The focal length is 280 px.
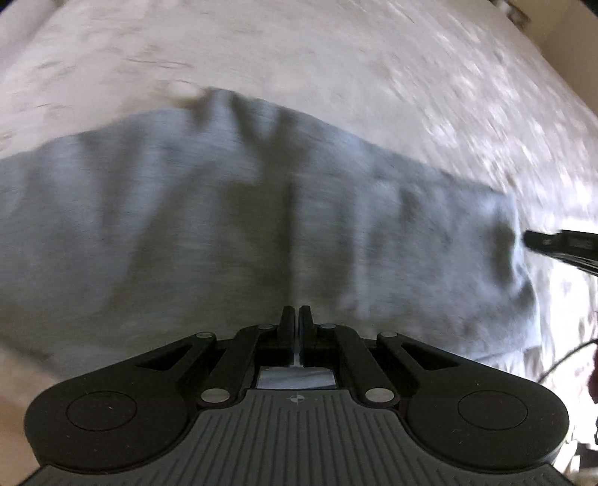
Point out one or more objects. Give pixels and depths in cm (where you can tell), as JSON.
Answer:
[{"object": "grey pants", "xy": [232, 224], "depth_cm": 19.4}, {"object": "white bedsheet", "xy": [299, 49], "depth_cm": 27.3}, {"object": "dark cable", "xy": [567, 355]}]

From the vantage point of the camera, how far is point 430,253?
21.6 cm

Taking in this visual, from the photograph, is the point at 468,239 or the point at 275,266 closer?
the point at 275,266

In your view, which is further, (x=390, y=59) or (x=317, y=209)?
(x=390, y=59)

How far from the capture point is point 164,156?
7.59 inches

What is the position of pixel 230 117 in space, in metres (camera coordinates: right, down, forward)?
(-0.060, -0.117, 0.213)

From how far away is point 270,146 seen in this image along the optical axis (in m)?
0.212

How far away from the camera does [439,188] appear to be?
0.237m

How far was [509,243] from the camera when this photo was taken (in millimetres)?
237

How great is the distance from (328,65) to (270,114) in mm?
129

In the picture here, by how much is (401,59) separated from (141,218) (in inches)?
15.08

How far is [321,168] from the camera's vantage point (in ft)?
0.701

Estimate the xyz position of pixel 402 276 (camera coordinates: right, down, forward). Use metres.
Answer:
(0.079, 0.018, 0.205)

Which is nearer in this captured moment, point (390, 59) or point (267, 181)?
point (267, 181)

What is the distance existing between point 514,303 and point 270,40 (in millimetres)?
411

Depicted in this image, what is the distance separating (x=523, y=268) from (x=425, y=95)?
23.9 cm

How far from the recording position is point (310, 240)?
19.6 centimetres

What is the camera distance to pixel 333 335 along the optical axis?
0.323 ft
